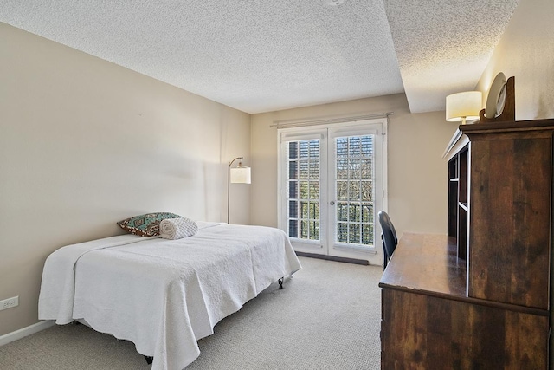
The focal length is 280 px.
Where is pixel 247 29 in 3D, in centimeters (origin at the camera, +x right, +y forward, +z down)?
(-24, 223, -125)

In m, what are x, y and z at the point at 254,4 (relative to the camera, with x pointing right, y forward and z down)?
(-0.15, 1.93, -1.25)

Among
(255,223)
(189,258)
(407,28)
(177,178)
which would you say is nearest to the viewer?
(407,28)

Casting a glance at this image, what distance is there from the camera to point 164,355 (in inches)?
64.2

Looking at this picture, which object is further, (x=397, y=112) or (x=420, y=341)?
(x=397, y=112)

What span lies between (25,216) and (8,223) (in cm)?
12

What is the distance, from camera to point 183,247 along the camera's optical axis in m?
2.45

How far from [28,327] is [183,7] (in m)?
2.84

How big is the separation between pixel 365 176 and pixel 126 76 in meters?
3.38

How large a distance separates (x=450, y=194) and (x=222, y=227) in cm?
249

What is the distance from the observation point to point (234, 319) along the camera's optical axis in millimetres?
2551

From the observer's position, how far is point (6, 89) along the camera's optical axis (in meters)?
2.20

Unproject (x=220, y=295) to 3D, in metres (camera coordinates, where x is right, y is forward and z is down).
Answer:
(-0.45, 2.19, 0.88)

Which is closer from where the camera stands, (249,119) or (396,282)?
(396,282)

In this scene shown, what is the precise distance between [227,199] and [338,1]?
11.0 ft

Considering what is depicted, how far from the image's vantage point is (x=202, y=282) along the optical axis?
2023mm

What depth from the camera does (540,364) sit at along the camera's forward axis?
3.35ft

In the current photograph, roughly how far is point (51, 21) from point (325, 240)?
13.4 ft

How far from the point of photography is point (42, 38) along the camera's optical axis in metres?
2.41

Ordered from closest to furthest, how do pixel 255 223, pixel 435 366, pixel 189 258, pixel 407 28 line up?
pixel 435 366, pixel 407 28, pixel 189 258, pixel 255 223

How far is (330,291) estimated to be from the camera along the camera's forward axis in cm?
316

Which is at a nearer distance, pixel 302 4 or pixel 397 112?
pixel 302 4

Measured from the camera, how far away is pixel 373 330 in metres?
2.34
